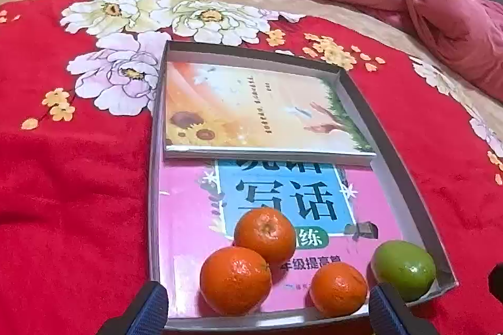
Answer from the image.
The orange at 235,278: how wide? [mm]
Approx. 40 millimeters
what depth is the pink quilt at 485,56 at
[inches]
Approx. 22.3 inches
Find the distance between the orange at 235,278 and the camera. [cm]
Approx. 16.9 centimeters
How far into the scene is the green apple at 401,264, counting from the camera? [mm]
Approx. 215 millimeters
